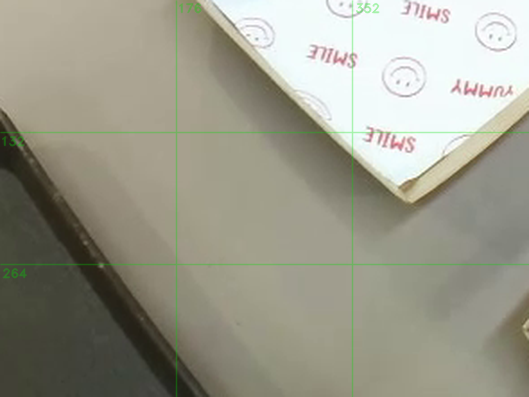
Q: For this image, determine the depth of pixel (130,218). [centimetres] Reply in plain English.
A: In camera coordinates, pixel (130,218) has a depth of 26.6 cm.
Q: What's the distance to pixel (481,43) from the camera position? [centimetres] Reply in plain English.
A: The distance from the camera to pixel (481,43) is 25.7 cm.
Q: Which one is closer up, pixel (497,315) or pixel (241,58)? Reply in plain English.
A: Of pixel (497,315) and pixel (241,58), nearest the camera position is pixel (497,315).
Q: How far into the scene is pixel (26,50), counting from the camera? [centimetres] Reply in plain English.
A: Pixel (26,50) sits 29.4 cm from the camera.
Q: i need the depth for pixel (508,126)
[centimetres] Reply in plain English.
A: The camera is separated from pixel (508,126) by 23.7 cm.
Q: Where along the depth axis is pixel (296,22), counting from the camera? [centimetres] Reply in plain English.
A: Seen from the camera, pixel (296,22) lies at a depth of 27.0 cm.
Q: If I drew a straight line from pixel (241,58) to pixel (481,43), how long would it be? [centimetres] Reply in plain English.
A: Taking depth into account, pixel (241,58) and pixel (481,43) are 10.2 cm apart.
